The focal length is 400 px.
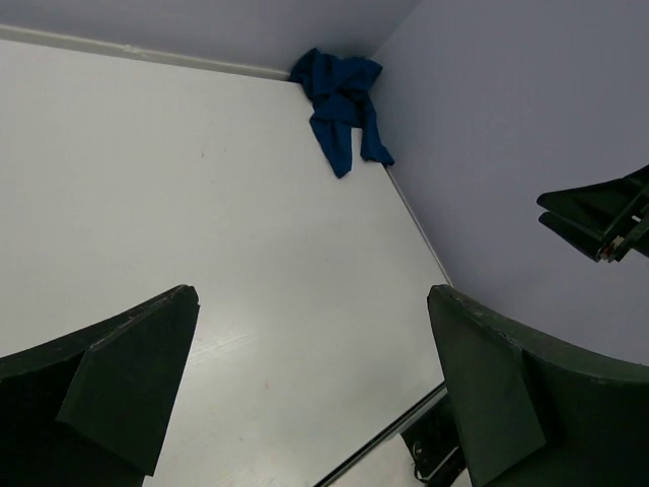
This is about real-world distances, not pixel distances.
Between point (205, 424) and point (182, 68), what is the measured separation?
0.582m

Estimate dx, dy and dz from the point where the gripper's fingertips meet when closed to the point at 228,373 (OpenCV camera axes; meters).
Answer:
(-0.119, 0.141, 0.350)

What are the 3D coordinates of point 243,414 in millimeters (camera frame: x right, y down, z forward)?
(-103, 204, 487)

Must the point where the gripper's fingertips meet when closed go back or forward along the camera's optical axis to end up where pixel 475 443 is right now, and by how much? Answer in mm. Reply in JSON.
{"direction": "back", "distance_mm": 45}

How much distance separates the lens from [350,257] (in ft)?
2.390

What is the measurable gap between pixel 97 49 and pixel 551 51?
769mm

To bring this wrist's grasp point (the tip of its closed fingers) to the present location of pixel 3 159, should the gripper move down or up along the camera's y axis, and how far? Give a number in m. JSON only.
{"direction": "up", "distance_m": 0.120}

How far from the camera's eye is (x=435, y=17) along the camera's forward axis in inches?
33.33

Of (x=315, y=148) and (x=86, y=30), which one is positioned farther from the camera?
(x=315, y=148)

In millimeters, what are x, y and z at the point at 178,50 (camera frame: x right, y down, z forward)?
(-267, -357, 706)

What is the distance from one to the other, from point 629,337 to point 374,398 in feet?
1.593

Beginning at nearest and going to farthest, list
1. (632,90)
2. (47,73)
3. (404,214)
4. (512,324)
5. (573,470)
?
(573,470), (512,324), (47,73), (632,90), (404,214)

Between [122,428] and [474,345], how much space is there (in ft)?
0.297

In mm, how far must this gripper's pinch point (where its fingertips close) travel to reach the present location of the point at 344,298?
530

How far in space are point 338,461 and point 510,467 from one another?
50.8 centimetres

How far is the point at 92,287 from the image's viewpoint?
450 mm

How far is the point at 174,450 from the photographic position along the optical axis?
42.6cm

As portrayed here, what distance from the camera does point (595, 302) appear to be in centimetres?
73.4

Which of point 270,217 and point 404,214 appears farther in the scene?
point 404,214

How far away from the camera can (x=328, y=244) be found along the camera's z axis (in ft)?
2.327

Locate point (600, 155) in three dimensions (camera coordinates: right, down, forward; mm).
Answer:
(477, -163, 685)

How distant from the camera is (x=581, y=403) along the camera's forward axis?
0.060 m

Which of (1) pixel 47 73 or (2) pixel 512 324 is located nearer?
(2) pixel 512 324

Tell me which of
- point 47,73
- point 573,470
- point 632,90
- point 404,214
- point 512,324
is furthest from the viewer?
point 404,214

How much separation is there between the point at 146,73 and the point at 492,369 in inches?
28.01

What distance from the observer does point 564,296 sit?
2.525 feet

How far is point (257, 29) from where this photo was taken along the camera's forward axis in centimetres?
73.9
